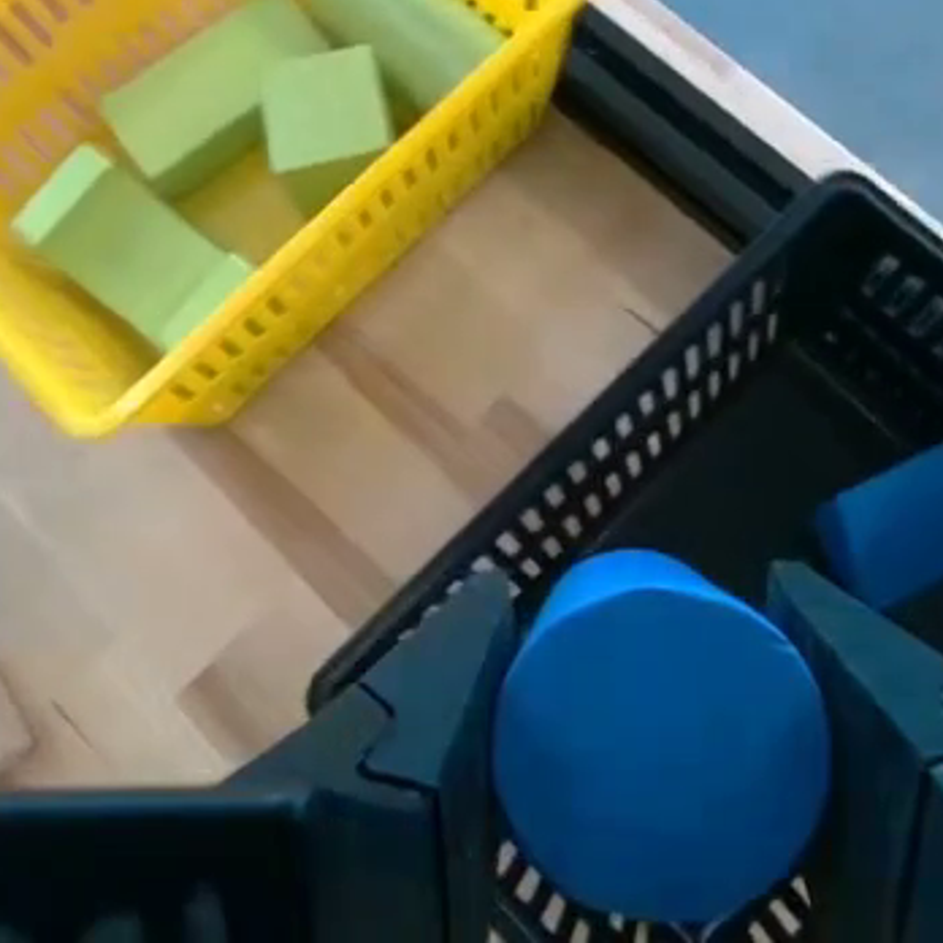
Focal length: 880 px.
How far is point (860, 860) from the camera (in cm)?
7.3
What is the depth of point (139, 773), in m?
0.217
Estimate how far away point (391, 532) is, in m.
0.227
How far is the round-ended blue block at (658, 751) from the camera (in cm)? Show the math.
Actual size ≈ 3.0 cm
Edges: (513, 663), (807, 842)
Size in the image = √((807 − 513)² + (842 − 663)²) = 344 px
Depth = focal length × actual size ÷ size in the image = 880 × 3.0 ÷ 344 = 7.7 cm
